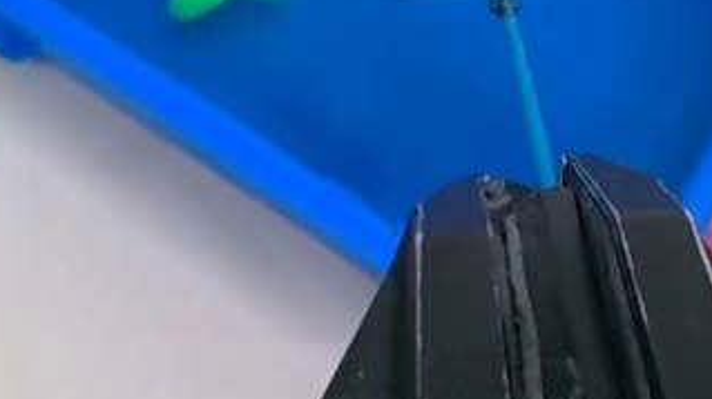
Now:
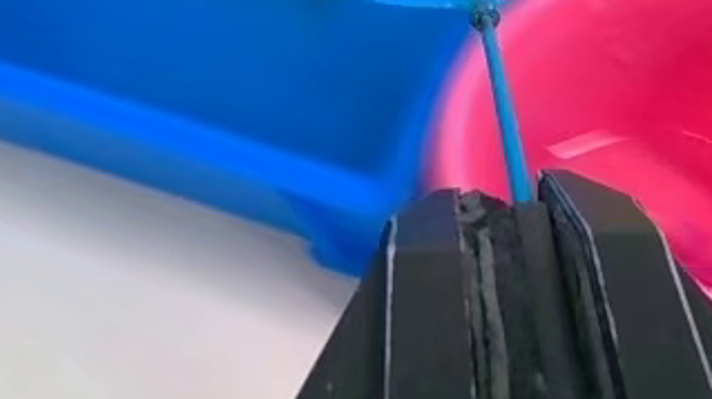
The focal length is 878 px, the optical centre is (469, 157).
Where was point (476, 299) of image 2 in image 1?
on the gripper
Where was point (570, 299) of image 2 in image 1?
on the gripper
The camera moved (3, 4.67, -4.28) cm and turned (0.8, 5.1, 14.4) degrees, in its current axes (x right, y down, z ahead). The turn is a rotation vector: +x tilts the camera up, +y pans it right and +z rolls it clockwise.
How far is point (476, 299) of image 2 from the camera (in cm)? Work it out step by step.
Same point in image 1: it moves with the camera, so can't triangulate
Estimated depth: about 6.9 cm
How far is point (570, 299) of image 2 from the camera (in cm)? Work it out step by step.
Same point in image 1: it moves with the camera, so can't triangulate
Estimated depth: about 7.1 cm
